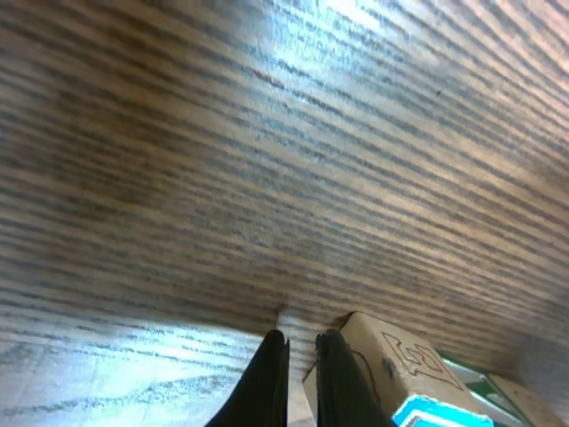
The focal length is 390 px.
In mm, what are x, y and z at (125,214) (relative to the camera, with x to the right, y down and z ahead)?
(-34, 0, 83)

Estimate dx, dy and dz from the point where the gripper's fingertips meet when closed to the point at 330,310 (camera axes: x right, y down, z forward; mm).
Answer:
(10, -8, 10)

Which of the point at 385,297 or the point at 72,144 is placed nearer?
the point at 72,144

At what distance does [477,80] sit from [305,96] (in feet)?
0.141

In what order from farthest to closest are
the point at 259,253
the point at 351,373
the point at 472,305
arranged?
the point at 472,305 > the point at 259,253 > the point at 351,373

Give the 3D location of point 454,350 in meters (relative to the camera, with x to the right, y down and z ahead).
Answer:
(0.055, 0.044, 0.122)

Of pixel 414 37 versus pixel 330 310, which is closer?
pixel 414 37

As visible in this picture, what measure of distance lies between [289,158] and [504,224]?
6.7 centimetres

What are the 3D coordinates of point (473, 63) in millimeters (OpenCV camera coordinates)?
(45, -35, 88)

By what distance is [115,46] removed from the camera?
72 millimetres

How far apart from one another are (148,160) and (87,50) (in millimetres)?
23

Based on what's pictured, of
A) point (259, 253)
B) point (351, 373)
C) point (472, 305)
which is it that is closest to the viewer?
point (351, 373)

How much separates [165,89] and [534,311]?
0.425 ft

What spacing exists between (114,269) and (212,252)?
22mm

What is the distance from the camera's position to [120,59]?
73mm

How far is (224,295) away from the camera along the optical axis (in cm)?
9.6

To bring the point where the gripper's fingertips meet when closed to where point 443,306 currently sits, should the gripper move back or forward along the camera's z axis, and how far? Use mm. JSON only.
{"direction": "forward", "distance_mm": 19}

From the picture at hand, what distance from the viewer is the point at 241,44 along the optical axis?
3.01 inches

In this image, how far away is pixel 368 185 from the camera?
9.4 cm

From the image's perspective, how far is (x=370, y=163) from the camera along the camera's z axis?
3.61 inches

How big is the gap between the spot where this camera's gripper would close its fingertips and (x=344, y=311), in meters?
0.019

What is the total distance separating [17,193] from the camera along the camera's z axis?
7.7cm

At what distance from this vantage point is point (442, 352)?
12.0 cm

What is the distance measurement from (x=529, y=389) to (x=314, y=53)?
0.140 meters

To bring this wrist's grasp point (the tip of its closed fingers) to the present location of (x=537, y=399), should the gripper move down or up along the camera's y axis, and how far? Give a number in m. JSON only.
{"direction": "down", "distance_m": 0.032}

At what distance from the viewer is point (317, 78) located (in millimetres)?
82
